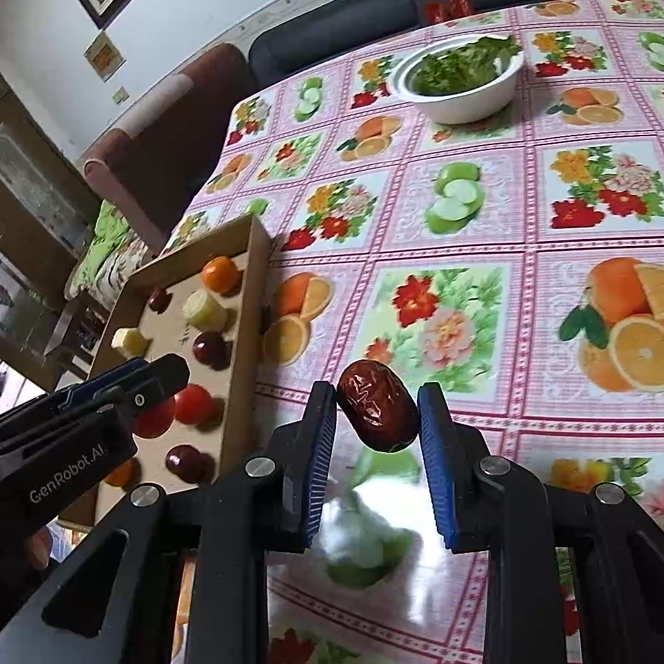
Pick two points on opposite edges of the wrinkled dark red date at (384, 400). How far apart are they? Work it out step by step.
Actual size ≈ 2.0 cm
Edges: (350, 422), (406, 388)
Size in the image = sqrt((406 - 350)^2 + (422 - 388)^2) = 66 px
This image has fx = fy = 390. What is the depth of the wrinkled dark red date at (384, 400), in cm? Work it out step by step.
Distance from the camera = focal length * actual size / size in the image = 390 * 2.0 / 66 = 11.8 cm
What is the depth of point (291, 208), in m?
0.411
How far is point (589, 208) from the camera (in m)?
0.242
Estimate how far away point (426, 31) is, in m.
0.463
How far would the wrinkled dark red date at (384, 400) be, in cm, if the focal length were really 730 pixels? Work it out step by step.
Distance from the camera = focal length * actual size / size in the image = 730 * 2.0 / 66 = 22.1 cm
